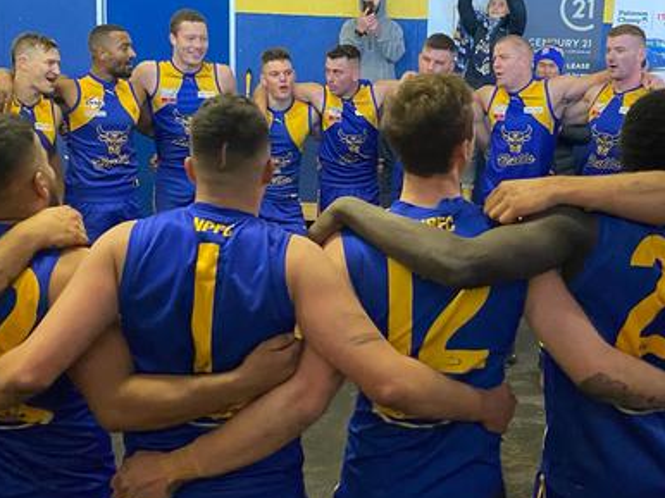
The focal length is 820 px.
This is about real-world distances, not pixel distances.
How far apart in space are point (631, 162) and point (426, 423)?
2.55 ft

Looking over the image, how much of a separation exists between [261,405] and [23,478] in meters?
0.57

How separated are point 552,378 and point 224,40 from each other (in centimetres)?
591

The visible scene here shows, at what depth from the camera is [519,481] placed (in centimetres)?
373

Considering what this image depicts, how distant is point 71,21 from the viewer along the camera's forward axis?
7325mm

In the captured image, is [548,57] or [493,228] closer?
[493,228]

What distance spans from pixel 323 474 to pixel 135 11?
5002 millimetres

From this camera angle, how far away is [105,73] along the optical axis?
18.8 ft

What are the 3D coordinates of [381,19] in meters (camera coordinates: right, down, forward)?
(0.43, -1.99, 7.05)

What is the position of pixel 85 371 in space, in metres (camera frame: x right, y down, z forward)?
(-0.52, 0.25, 1.78)

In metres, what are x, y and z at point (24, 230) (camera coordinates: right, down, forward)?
(-0.65, -0.04, 1.78)

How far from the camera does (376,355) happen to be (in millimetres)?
1703

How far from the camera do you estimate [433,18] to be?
713 cm

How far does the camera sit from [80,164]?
5.63 metres

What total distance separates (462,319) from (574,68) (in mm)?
5918

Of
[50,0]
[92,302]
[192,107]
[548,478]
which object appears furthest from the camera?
[50,0]

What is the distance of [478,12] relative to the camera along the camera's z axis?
697 cm

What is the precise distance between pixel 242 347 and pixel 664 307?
94cm

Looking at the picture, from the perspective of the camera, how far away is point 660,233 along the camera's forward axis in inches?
71.3

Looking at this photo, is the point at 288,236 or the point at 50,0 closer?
the point at 288,236

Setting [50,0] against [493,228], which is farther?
[50,0]

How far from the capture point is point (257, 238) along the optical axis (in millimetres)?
1737

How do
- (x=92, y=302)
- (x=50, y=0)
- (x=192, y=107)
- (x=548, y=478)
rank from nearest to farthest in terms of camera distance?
1. (x=92, y=302)
2. (x=548, y=478)
3. (x=192, y=107)
4. (x=50, y=0)
